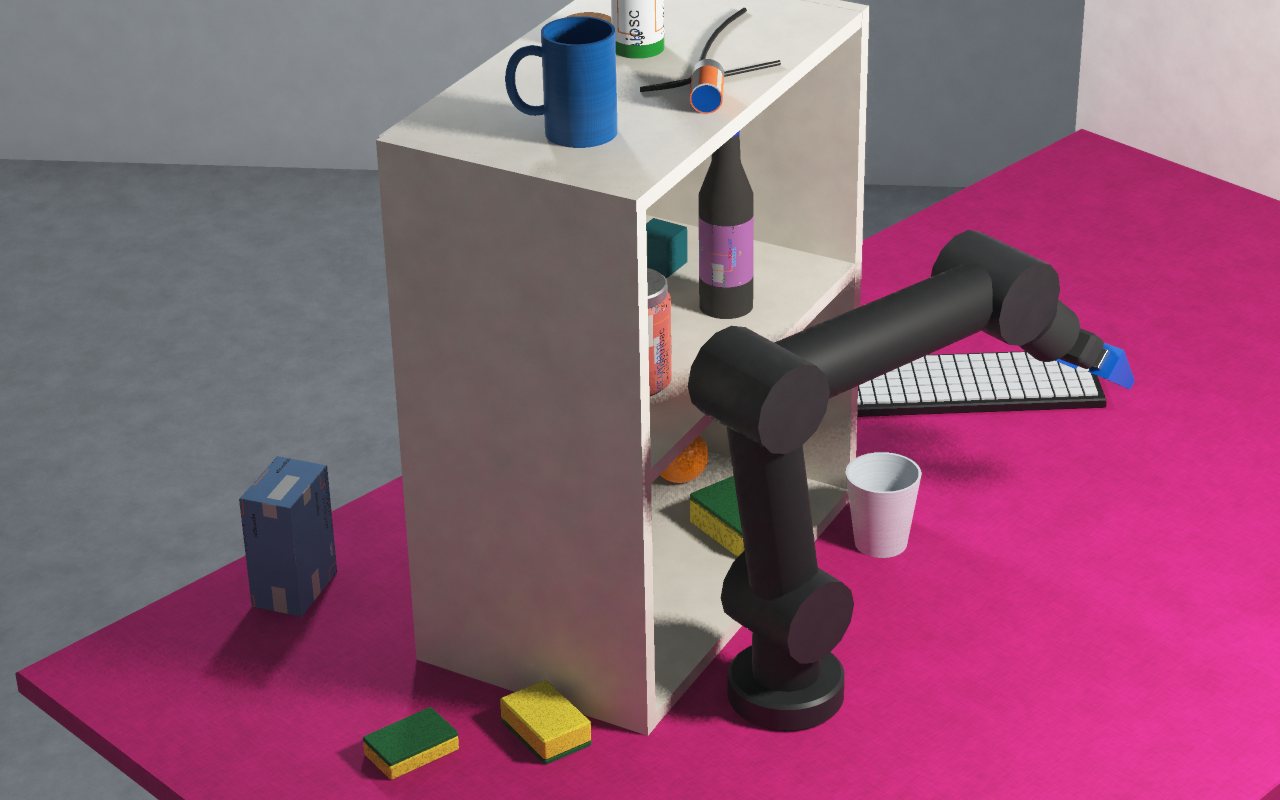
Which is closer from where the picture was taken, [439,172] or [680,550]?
[439,172]

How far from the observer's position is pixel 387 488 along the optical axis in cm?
318.6

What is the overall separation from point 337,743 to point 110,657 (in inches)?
12.31

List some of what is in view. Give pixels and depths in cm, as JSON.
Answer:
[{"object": "block", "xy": [666, 246], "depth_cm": 293.0}, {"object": "bottle", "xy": [726, 236], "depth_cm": 281.4}]

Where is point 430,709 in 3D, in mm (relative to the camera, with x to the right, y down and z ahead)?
(-223, 330, 2769)

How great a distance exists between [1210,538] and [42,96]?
3.564 meters

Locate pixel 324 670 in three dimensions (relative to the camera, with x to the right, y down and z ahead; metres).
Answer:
(-0.349, 0.299, 2.872)

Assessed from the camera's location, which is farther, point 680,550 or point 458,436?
point 680,550

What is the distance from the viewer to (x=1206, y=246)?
3.686 m

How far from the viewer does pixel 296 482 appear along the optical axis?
9.603 feet

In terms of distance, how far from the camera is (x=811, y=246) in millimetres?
2991

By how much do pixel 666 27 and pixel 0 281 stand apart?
118.36 inches

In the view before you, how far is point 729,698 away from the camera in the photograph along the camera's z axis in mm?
2801

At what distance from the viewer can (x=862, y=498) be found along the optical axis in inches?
117.84

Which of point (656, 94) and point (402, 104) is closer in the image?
point (656, 94)

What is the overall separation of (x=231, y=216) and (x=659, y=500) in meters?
2.783

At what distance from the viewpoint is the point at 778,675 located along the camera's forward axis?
2758 mm

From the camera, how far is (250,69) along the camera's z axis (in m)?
5.781
